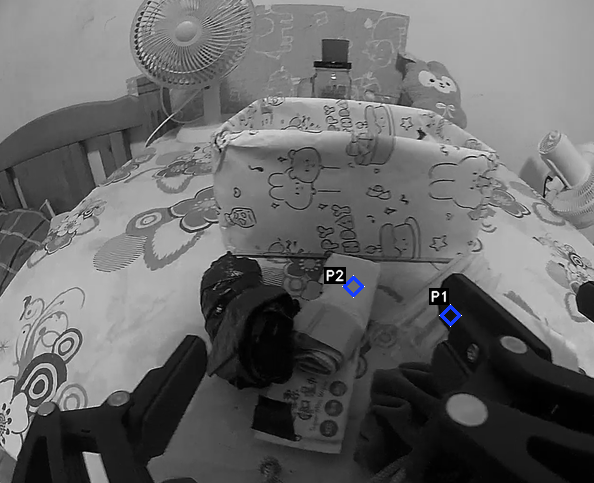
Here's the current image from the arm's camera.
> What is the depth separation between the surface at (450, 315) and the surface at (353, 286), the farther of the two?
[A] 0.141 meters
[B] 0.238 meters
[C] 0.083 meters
[C] 0.083 meters
